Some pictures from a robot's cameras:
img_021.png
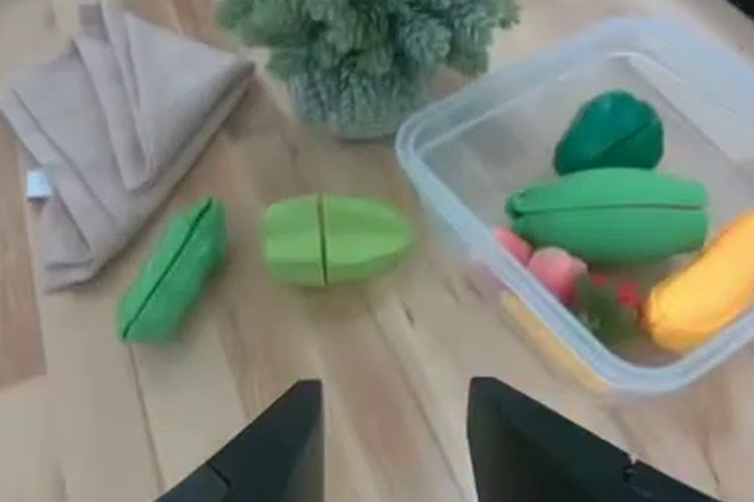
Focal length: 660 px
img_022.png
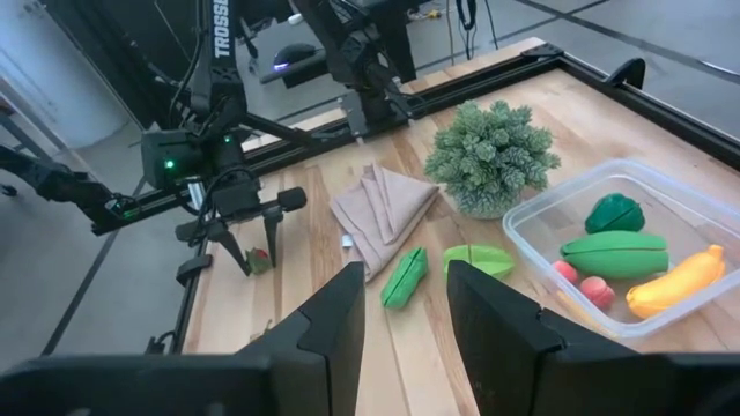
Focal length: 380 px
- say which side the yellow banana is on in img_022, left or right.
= right
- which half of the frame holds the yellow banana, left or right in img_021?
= right
